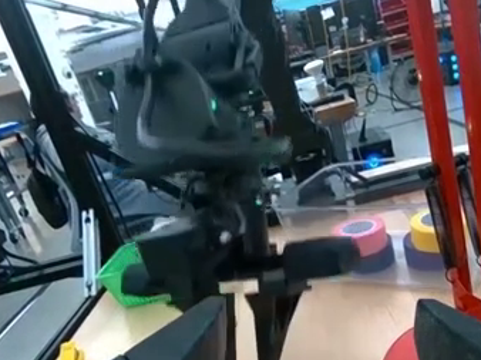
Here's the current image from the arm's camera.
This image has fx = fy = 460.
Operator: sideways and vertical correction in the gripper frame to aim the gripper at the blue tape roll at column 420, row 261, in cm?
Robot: right 13 / down 13
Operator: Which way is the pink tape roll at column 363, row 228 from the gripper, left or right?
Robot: right
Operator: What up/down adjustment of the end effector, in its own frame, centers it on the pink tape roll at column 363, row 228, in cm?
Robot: down 10
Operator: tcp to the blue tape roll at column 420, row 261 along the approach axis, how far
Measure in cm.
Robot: 34
